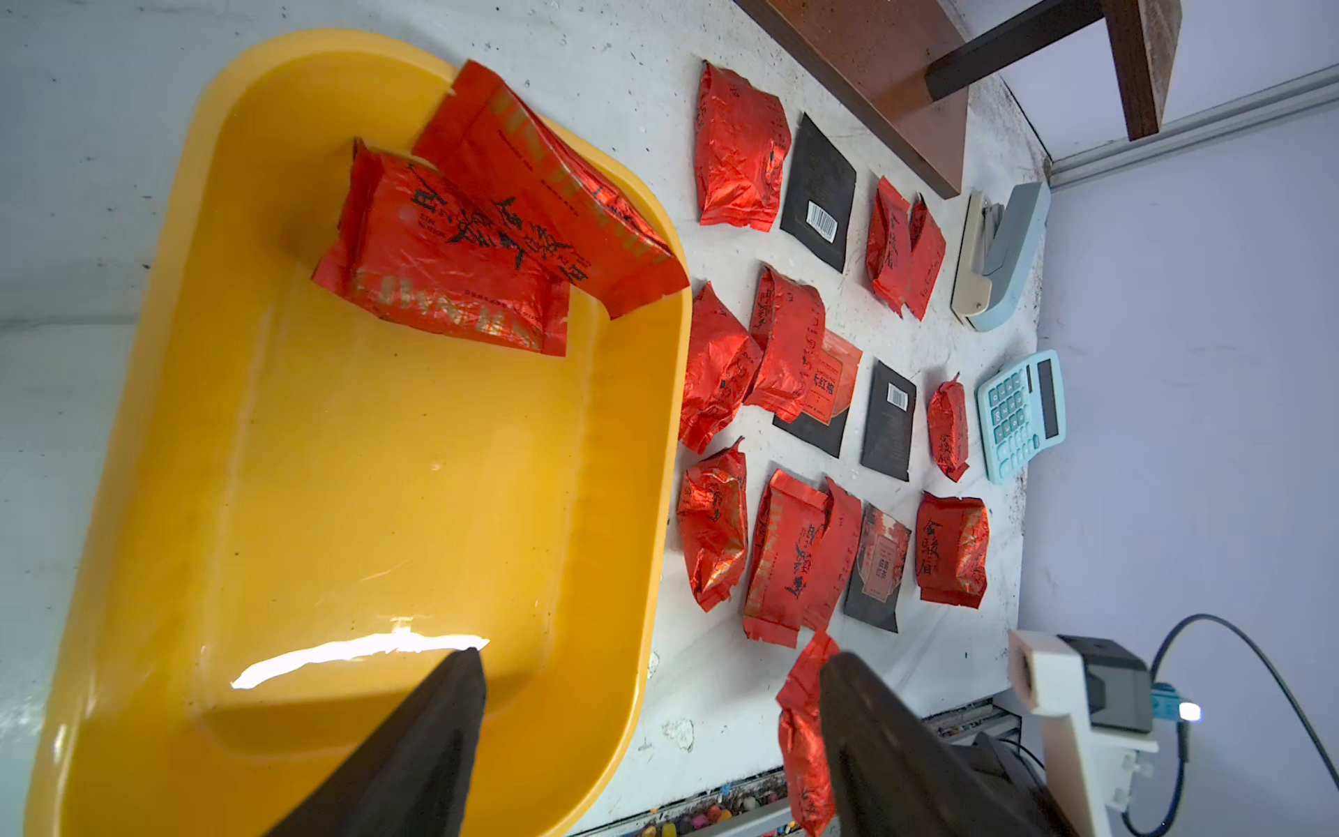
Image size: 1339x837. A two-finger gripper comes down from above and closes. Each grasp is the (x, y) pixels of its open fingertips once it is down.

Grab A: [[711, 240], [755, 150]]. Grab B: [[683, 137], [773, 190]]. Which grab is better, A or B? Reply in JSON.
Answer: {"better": "B", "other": "finger_hits_object"}

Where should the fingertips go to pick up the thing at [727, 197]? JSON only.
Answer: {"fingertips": [[683, 153], [774, 232]]}

